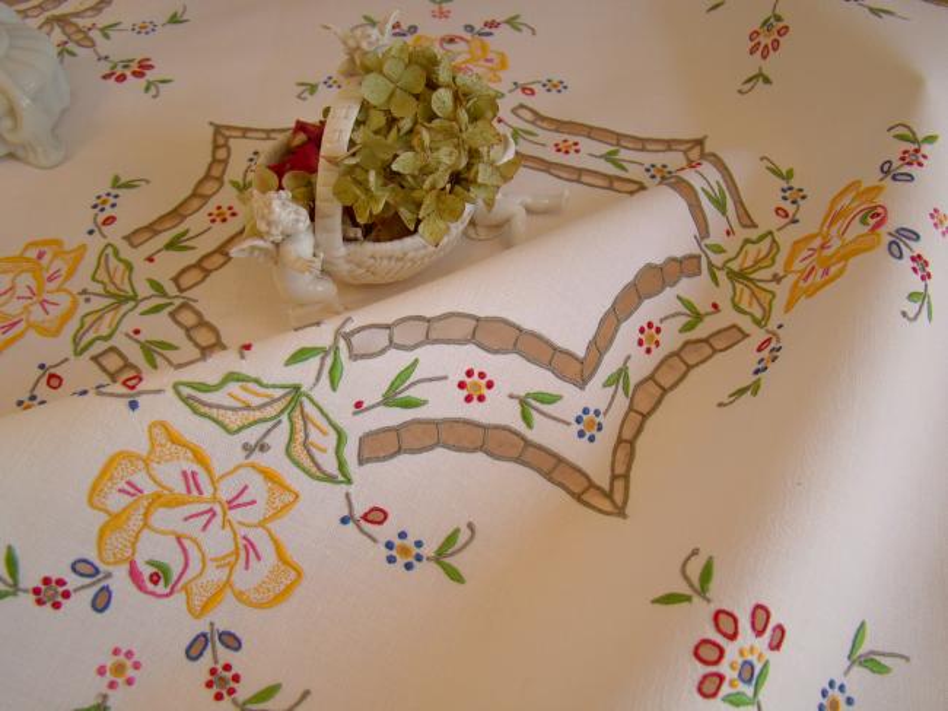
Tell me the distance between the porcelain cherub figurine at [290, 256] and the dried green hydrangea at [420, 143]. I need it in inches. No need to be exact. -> 3 in
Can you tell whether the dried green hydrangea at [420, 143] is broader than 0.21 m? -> Nope
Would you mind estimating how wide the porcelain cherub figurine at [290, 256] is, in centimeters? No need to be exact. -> 4 cm
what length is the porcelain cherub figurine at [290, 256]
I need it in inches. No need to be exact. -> 3 in
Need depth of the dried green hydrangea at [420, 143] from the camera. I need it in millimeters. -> 549 mm
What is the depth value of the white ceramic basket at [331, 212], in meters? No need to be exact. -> 0.56 m
